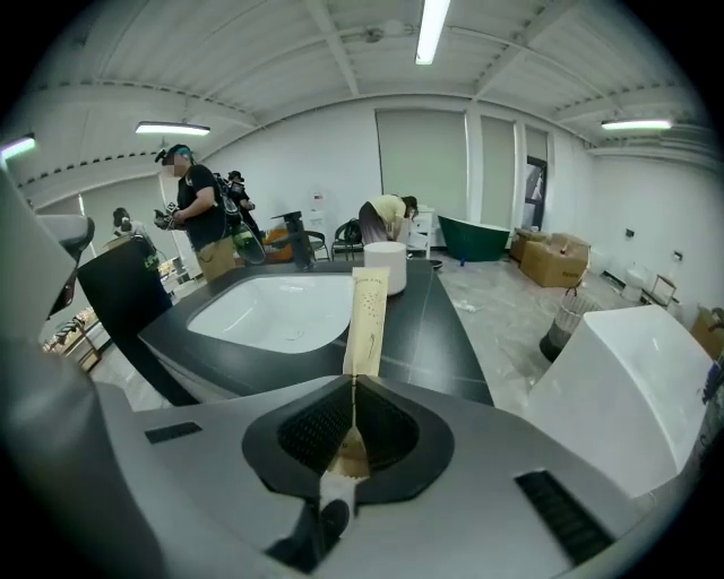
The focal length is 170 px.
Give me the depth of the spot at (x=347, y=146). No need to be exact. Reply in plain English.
It's about 238 centimeters away.
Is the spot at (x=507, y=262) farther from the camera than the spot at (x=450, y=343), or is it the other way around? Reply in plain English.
That would be the spot at (x=507, y=262).
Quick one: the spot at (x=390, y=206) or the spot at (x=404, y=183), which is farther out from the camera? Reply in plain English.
The spot at (x=404, y=183).
